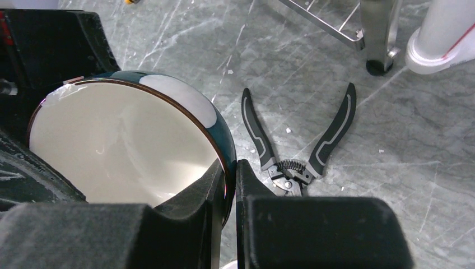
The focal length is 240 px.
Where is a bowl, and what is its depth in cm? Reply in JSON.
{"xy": [129, 131], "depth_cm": 13.8}
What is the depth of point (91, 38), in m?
0.186
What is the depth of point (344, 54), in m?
0.255
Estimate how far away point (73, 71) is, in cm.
17.8
